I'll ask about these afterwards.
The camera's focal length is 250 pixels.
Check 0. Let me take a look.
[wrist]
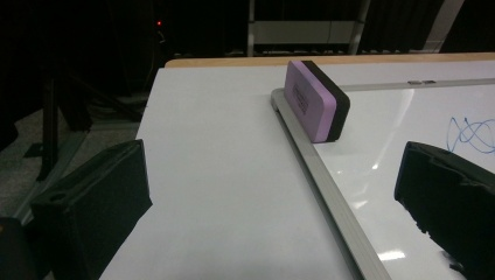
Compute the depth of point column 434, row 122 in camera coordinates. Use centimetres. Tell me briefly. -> Around 30.2cm.
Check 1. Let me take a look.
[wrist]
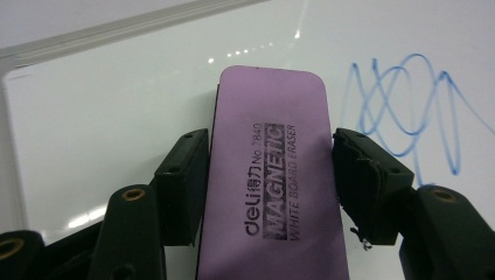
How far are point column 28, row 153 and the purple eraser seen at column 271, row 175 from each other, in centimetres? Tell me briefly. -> 12.1cm or so.
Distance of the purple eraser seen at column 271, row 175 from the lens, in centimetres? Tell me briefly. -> Maybe 8.6cm.
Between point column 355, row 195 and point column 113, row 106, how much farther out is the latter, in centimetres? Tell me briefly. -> Looks like 6.1cm.
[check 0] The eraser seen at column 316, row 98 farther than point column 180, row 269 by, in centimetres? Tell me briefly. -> About 7.9cm further away.
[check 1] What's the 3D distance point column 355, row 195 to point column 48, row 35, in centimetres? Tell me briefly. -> 21.1cm
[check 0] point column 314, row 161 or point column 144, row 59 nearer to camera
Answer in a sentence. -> The closer one is point column 314, row 161.
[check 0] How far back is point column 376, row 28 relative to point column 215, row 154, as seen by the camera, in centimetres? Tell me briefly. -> 193.8cm, approximately.
